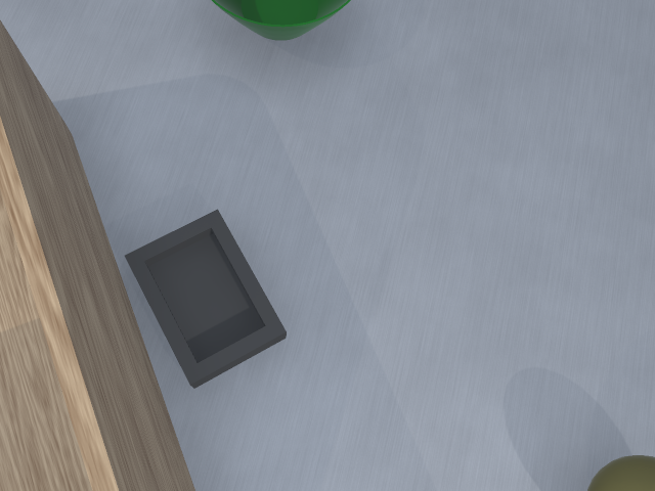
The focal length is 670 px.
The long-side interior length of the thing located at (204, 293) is 6.4 cm.
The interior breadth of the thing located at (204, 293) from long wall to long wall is 4.1 cm.
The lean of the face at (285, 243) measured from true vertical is 90°.
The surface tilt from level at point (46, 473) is 0°.
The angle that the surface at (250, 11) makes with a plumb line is 90°.
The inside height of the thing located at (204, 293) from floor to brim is 1.0 cm.
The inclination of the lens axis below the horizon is 71°.
